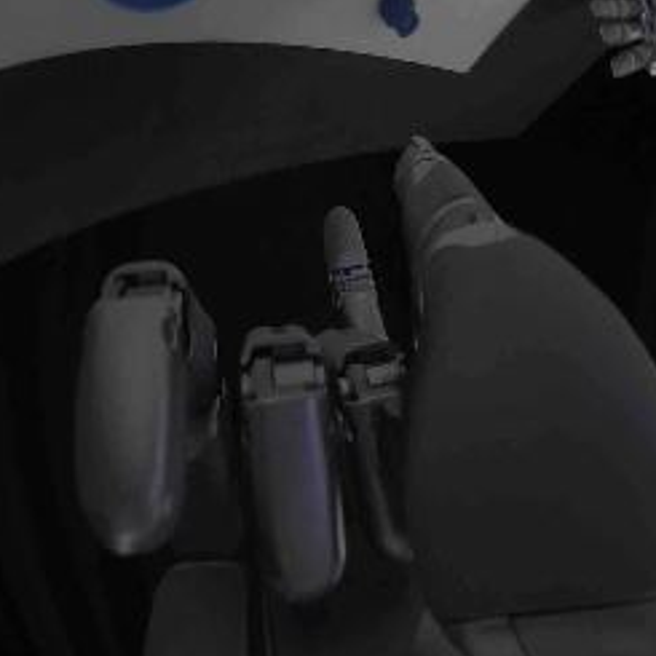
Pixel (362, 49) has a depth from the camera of 8.5 in.
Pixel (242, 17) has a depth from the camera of 6.0 in.
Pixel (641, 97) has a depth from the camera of 21.9 in.
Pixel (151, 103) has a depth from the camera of 6.7 in.
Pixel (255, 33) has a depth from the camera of 6.5 in.
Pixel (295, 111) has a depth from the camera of 9.7 in.
